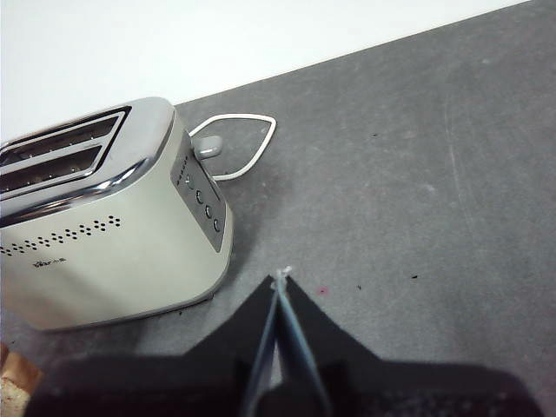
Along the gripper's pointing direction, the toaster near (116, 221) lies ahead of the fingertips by 0.181 metres.
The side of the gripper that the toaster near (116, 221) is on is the left.
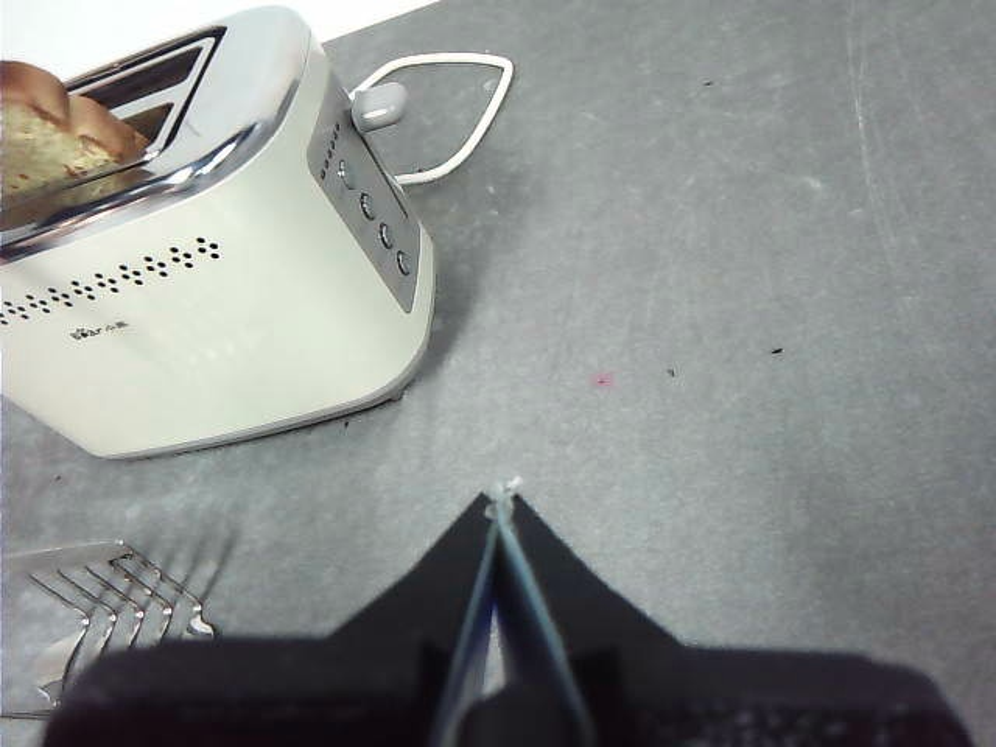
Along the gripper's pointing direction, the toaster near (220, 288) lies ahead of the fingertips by 0.199 metres.
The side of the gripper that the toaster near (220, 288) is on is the left.
